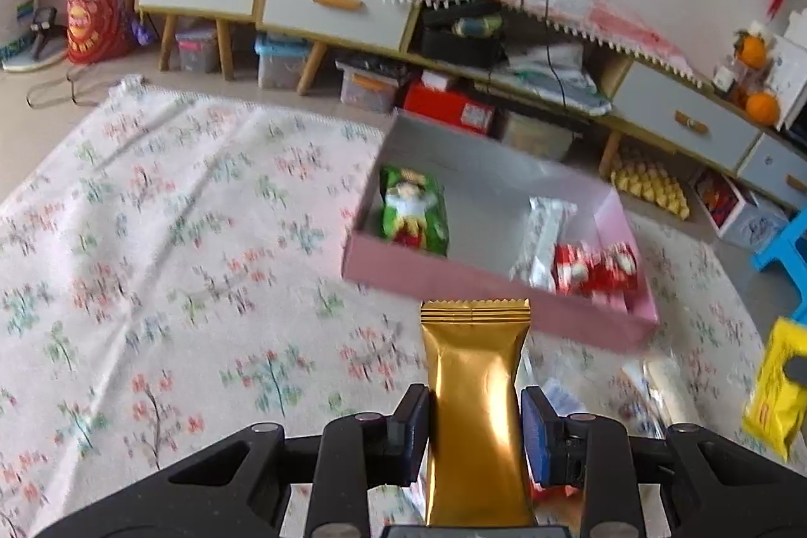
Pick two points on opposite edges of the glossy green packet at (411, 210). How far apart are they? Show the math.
Real span ≈ 4.7 cm
Edge pixels: (383, 211), (445, 209)
Span in pixels = √((445 − 383)² + (211 − 209)²) = 62 px
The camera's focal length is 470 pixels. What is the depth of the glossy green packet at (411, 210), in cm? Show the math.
Depth = focal length × real span ÷ span in pixels = 470 × 4.7 ÷ 62 = 35.6 cm
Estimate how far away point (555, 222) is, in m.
0.42
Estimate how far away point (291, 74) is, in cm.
106.9
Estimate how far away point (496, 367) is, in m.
0.14
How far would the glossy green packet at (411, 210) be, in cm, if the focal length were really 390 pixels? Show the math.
Depth = focal length × real span ÷ span in pixels = 390 × 4.7 ÷ 62 = 29.6 cm
